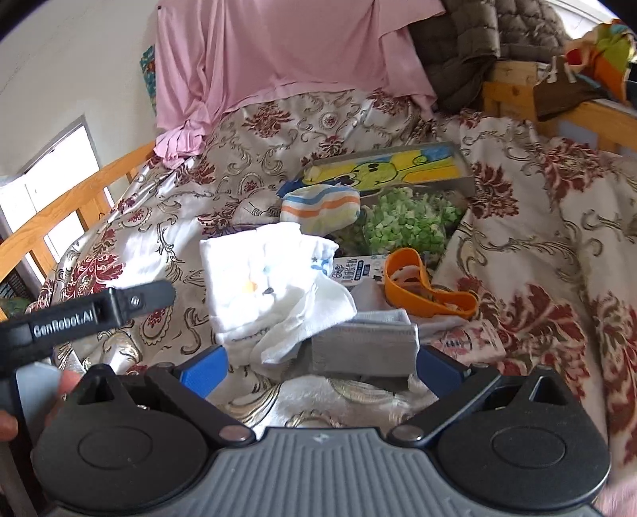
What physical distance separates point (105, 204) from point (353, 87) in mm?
842

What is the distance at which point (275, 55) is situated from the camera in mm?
923

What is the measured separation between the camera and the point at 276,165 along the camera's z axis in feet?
2.308

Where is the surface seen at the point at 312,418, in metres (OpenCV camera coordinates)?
(-0.008, 0.109, 0.209)

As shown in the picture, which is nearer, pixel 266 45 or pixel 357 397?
pixel 357 397

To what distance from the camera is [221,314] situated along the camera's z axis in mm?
246

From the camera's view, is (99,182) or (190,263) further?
(99,182)

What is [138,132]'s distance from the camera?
1180mm

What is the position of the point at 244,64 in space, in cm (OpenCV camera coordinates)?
(-32.2, -87.1, 95.0)

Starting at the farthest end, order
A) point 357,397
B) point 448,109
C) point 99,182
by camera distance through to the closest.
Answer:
point 448,109, point 99,182, point 357,397

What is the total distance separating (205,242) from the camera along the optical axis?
0.237 m

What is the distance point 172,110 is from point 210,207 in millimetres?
846

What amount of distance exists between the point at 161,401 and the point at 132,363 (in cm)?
30.1

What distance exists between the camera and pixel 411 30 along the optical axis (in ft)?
2.184

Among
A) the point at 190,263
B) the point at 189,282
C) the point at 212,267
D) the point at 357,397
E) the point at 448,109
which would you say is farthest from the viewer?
the point at 448,109

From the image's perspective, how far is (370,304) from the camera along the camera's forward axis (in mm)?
299

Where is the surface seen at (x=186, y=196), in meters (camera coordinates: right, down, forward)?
(-0.307, -0.182, 0.602)

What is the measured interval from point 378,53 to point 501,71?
525 millimetres

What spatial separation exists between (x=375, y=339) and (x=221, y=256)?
0.467ft

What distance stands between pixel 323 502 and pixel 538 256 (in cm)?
37.9

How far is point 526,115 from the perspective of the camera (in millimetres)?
491

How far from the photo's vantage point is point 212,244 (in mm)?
238

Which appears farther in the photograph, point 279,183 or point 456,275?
point 279,183
